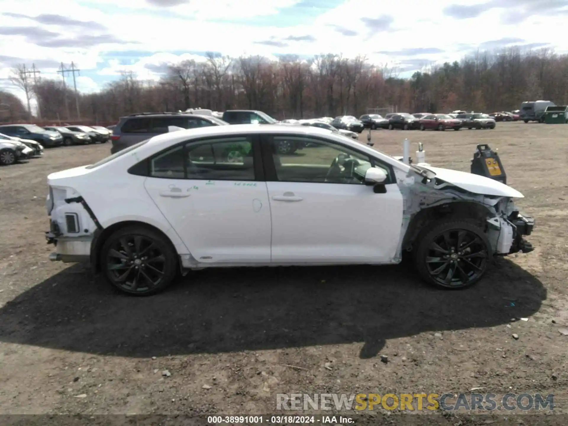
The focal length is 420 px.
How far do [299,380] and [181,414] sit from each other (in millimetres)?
848

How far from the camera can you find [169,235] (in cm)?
427

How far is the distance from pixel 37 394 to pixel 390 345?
266 cm

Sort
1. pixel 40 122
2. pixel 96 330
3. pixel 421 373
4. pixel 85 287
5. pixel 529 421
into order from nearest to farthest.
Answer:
pixel 529 421, pixel 421 373, pixel 96 330, pixel 85 287, pixel 40 122

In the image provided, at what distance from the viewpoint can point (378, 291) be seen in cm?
443

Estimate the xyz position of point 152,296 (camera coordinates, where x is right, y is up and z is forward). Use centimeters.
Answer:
(-137, -87, 442)

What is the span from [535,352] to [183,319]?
2.98 meters

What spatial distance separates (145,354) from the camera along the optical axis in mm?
3445

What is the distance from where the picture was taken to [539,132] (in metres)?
30.9

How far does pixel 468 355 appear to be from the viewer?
130 inches

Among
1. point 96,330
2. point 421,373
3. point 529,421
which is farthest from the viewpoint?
point 96,330

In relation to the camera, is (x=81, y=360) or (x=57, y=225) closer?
(x=81, y=360)

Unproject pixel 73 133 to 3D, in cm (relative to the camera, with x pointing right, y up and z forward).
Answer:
(-1745, 661, 3519)

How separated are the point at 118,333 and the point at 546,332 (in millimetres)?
3699

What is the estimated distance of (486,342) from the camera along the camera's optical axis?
3484 mm

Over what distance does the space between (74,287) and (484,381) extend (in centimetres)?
416

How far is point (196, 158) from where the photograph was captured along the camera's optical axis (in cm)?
427

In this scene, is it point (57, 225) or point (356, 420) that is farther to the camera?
point (57, 225)

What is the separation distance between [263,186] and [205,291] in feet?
4.36

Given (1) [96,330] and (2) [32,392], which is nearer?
(2) [32,392]

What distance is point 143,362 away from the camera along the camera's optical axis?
3334 mm

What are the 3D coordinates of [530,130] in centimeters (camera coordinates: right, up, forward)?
(1971, 659, 3397)

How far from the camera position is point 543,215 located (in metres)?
7.10
